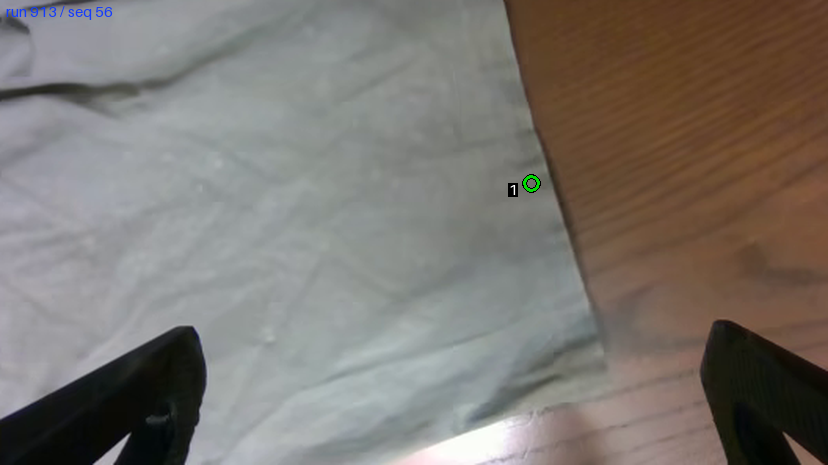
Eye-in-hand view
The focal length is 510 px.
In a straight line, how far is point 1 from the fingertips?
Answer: Point 1 is located 0.164 m from the end effector's fingertips.
